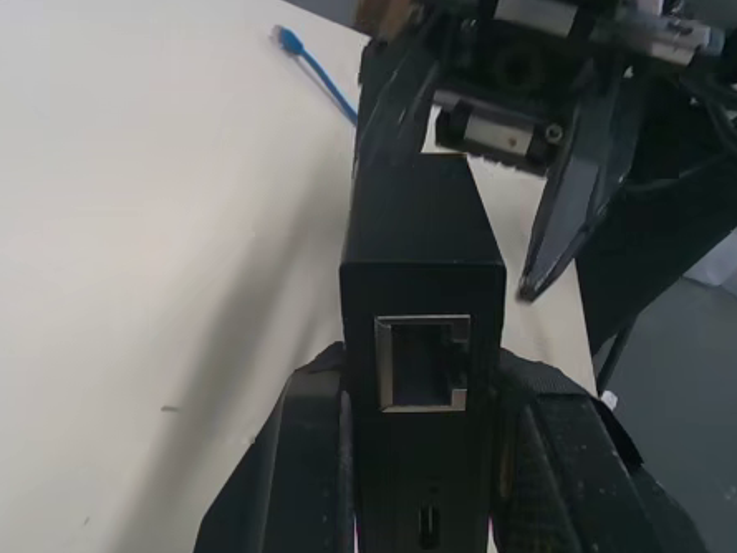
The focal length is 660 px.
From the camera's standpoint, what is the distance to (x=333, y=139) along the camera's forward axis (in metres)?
0.393

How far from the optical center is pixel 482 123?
0.176 metres

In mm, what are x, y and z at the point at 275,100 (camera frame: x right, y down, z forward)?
(-57, -109, 408)

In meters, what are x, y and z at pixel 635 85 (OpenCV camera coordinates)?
(0.066, -0.047, 0.164)

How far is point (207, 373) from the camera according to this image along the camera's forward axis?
21.9 cm

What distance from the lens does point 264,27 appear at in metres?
0.503

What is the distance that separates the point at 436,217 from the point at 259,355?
0.163m

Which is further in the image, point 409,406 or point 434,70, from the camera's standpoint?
point 434,70

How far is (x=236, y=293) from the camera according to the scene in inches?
10.10

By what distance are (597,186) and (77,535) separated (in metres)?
0.153

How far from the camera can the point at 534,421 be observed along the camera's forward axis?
2.87 inches

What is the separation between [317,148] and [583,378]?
7.58 inches

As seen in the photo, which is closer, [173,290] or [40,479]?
[40,479]

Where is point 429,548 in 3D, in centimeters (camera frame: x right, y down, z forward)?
(0.9, 4.0, 9.2)

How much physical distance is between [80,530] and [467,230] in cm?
13.9

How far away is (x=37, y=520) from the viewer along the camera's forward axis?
16.1 centimetres

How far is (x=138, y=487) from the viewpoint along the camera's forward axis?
0.178 m

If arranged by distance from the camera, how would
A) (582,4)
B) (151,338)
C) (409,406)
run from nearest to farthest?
1. (409,406)
2. (582,4)
3. (151,338)

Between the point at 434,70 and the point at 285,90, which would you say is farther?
the point at 285,90

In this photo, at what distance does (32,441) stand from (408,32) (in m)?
0.150

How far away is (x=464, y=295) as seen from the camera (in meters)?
0.076

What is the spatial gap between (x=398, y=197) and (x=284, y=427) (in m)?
0.035

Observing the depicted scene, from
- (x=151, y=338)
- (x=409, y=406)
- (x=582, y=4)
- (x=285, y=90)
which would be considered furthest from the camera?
(x=285, y=90)
